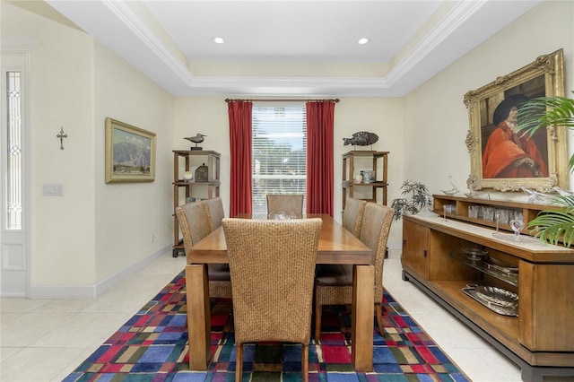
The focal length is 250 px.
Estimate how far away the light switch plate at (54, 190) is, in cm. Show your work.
Opposite edges: (42, 189), (63, 189)
Actual size ≈ 20.9 cm
Size in pixels = 63 - 42 = 21 px
Distance from the camera = focal length · actual size / size in pixels = 250 · 20.9 / 21 = 248.8 cm
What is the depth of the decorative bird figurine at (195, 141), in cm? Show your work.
Opposite edges: (183, 138), (205, 137)
Actual size ≈ 34.0 cm
Size in pixels = √((205 - 183)² + (138 - 137)²) = 22 px
Distance from the camera = focal length · actual size / size in pixels = 250 · 34.0 / 22 = 386.4 cm
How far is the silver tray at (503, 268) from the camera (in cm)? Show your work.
Opposite edges: (485, 261), (518, 274)
Actual size ≈ 29.3 cm
Size in pixels = √((518 - 485)² + (274 - 261)²) = 35 px
Distance from the camera = focal length · actual size / size in pixels = 250 · 29.3 / 35 = 209.3 cm
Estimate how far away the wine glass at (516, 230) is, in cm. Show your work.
Opposite edges: (512, 219), (519, 241)
Actual size ≈ 15.4 cm
Size in pixels = √((519 - 512)² + (241 - 219)²) = 23 px
Distance from the camera = focal length · actual size / size in pixels = 250 · 15.4 / 23 = 167.4 cm
